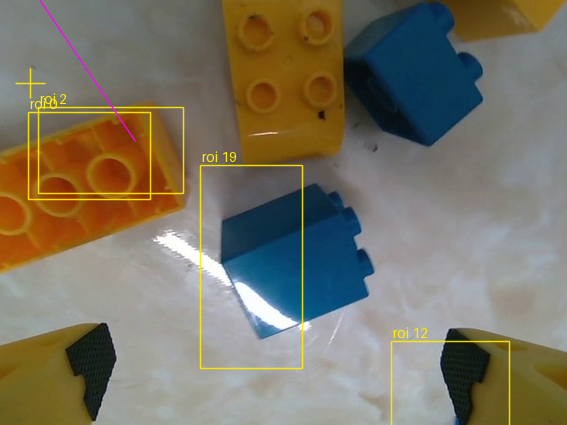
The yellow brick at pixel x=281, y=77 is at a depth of 98 mm.
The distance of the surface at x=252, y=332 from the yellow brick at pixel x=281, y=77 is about 104 mm.
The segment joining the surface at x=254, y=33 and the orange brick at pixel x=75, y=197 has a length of 70 mm.
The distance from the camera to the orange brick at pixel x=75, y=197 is 104 mm.
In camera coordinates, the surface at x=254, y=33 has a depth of 94 mm.
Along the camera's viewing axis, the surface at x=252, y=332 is 152 mm out.
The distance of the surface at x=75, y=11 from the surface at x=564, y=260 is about 213 mm.
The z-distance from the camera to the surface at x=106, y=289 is 135 mm.
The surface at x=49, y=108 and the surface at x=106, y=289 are 67 mm apart.
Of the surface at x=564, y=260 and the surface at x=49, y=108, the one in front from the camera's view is the surface at x=49, y=108.
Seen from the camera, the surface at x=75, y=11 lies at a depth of 102 mm.
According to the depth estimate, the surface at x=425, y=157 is 135 mm from the camera.
